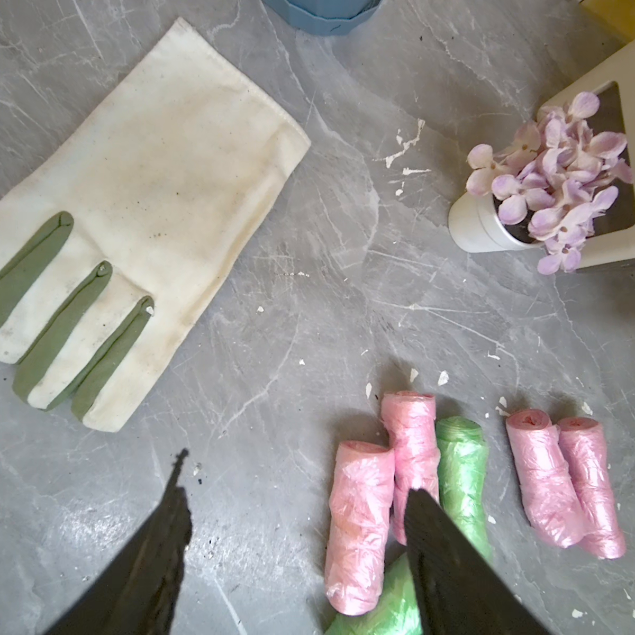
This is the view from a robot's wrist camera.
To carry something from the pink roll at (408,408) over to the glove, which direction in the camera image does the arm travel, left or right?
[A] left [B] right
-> [A] left
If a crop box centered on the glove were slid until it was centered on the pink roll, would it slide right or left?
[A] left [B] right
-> [B] right
